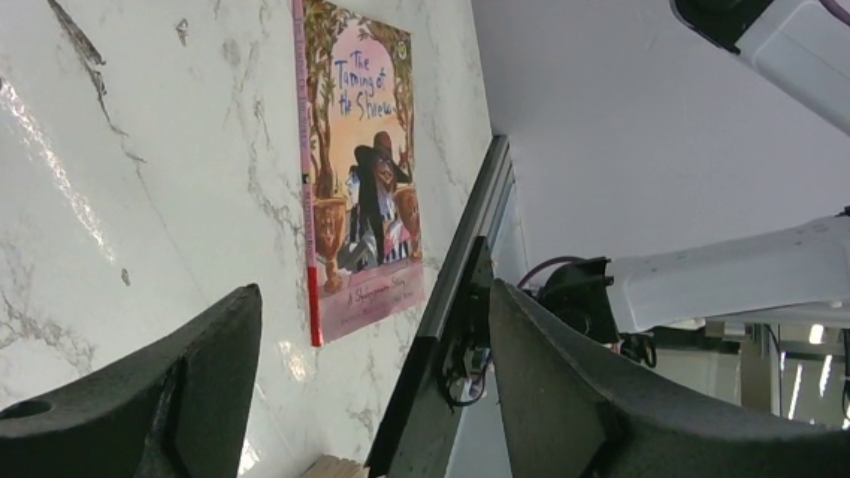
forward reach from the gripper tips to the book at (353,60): 9.0 inches
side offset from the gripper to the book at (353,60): left 0.6 inches
